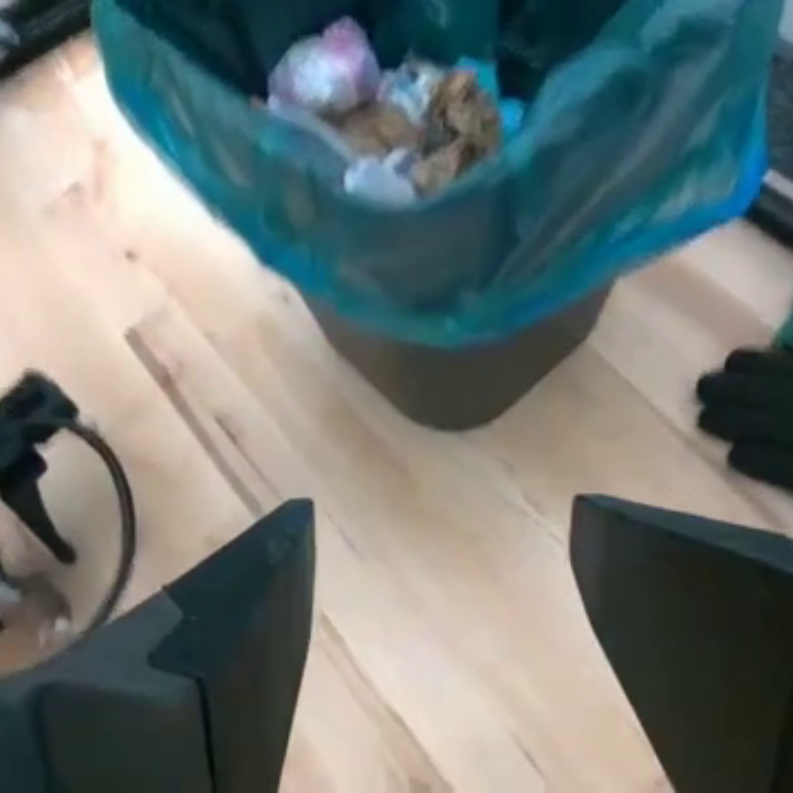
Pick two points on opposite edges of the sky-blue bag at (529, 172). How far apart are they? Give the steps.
True size ≈ 22.4 cm
Edge pixels: (179, 172), (763, 172)
Apparent size = 763 − 179 = 584 px
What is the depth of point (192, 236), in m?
0.526
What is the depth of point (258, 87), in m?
0.355
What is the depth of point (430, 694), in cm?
36.0
